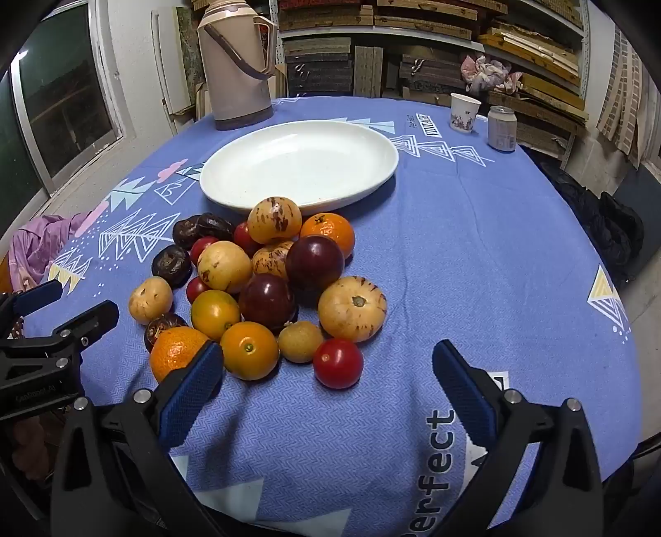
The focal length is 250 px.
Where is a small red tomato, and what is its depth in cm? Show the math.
Position in the image: (338, 363)
Edges: (312, 362), (363, 366)
Apparent size = √((363 − 312)² + (366 − 362)²) = 51 px
True size ≈ 3.0 cm
Depth = focal length × true size / apparent size = 250 × 3.0 / 51 = 14.7 cm
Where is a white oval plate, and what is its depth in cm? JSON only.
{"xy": [367, 136], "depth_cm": 33.8}
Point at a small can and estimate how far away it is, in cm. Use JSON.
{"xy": [502, 127], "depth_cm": 35.0}
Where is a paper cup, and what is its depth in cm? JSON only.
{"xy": [464, 112], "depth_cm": 41.0}
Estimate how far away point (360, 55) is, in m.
1.02
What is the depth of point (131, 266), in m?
0.23
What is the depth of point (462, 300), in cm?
18.5
